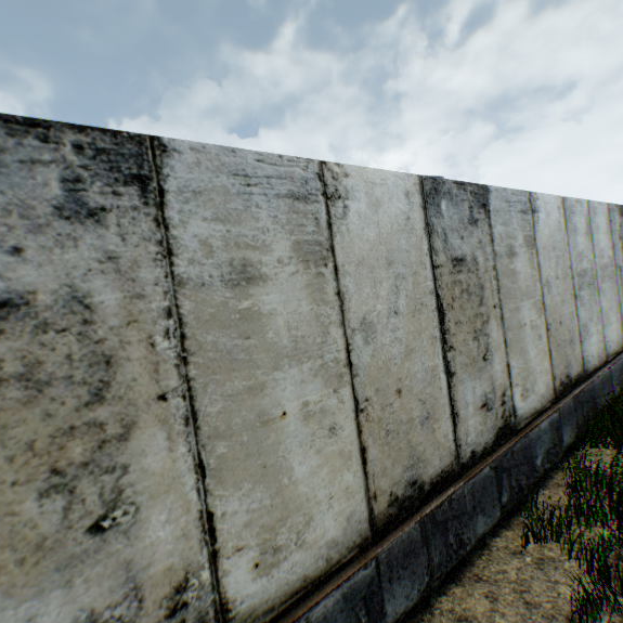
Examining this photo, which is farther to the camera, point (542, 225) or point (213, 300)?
point (542, 225)

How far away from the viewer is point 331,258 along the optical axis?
2.59m

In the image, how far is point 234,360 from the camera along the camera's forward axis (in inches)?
82.6

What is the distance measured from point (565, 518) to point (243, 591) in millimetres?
3468

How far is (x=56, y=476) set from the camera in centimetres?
156

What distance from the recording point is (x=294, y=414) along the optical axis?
7.68ft

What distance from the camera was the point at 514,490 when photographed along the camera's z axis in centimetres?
404

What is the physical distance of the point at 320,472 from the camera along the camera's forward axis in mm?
2449

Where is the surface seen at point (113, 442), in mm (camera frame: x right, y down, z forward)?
(-977, 643, 1695)

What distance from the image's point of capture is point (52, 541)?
1.54 m

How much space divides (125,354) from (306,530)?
5.45ft

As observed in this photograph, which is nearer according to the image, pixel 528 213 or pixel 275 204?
pixel 275 204

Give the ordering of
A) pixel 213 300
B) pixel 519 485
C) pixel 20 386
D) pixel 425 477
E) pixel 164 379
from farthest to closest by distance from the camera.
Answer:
pixel 519 485, pixel 425 477, pixel 213 300, pixel 164 379, pixel 20 386

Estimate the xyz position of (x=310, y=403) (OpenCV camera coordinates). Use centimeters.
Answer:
(-1, 64, 242)

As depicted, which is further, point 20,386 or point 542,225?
point 542,225

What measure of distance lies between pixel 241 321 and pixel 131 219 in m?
0.82

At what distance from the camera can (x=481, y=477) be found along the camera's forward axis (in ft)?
11.9

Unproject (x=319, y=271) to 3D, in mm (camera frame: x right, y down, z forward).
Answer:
(53, -295, 2519)

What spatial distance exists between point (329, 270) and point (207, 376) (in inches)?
45.9

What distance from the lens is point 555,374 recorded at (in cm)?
501

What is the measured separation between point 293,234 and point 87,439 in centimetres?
166

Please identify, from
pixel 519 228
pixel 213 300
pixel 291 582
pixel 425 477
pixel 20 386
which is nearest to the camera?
pixel 20 386

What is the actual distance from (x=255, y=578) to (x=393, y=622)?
142 cm
